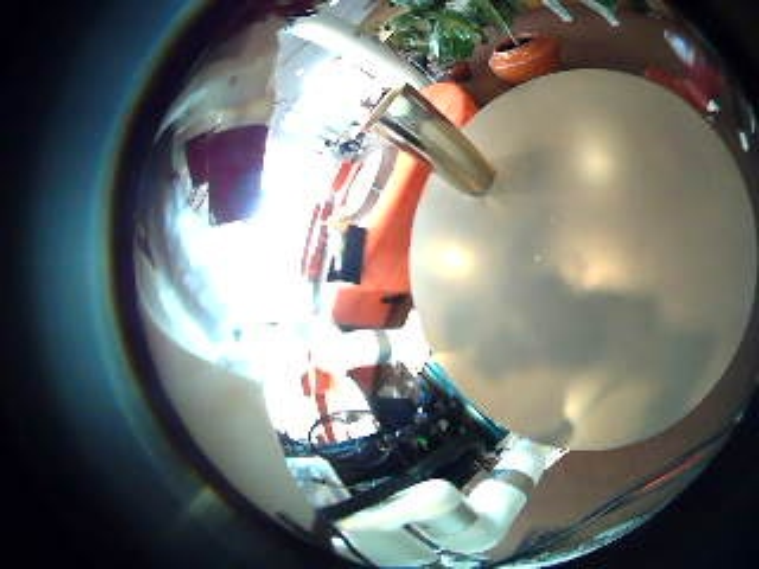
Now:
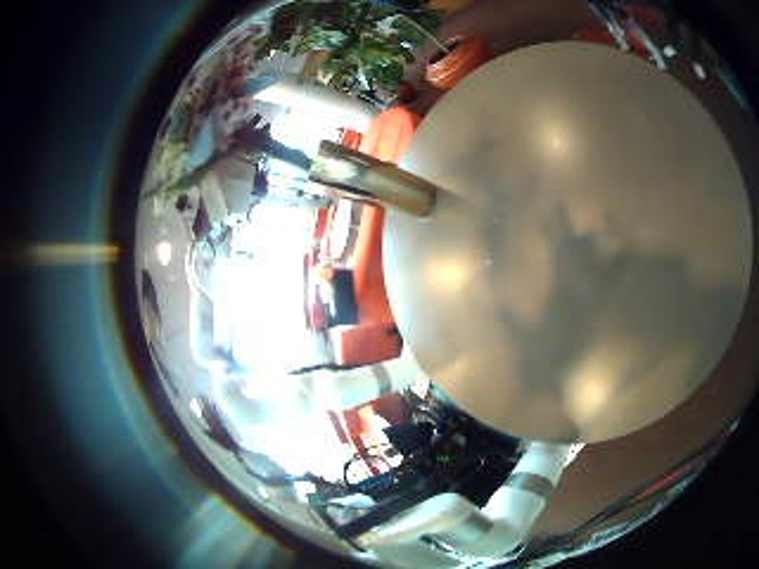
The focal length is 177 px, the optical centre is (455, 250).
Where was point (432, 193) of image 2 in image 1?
[490, 174]
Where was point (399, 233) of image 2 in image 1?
[439, 206]
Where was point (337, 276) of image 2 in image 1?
[350, 232]
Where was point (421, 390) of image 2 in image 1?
[414, 365]
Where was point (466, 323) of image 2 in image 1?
[492, 312]
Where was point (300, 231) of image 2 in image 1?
[318, 178]
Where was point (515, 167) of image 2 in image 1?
[581, 178]
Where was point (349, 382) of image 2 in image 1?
[349, 344]
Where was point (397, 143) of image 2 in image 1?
hidden
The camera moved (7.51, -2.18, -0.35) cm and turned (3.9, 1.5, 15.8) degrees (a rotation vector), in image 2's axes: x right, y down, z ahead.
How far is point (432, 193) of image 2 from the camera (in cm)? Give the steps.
Match in image 1: (490, 174)
Lens distortion: small
Without the rotation = (490, 174) rotated by (-3.9, -1.5, -15.8) degrees = (465, 182)
Disparity in x = 465 - 432 = 33 px
Pixels from centre = 465 - 455 = 10 px
Depth = (focal length × move right - pixels from centre × move ahead) / disparity = (177 × 7.51 - 10 × (-0.35)) / 33 = (1329.27 - (-3.5)) / 33 = 1332.77 / 33 = 40.4 cm
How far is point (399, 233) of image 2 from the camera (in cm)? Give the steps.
Match in image 1: (439, 206)
Lens distortion: small
Without the rotation = (439, 206) rotated by (-3.9, -1.5, -15.8) degrees = (425, 225)
Disparity in x = 425 - 399 = 26 px
Pixels from centre = 425 - 455 = -30 px
Depth = (focal length × move right - pixels from centre × move ahead) / disparity = (177 × 7.51 - (-30) × (-0.35)) / 26 = (1329.27 - 10.5) / 26 = 1318.77 / 26 = 50.7 cm
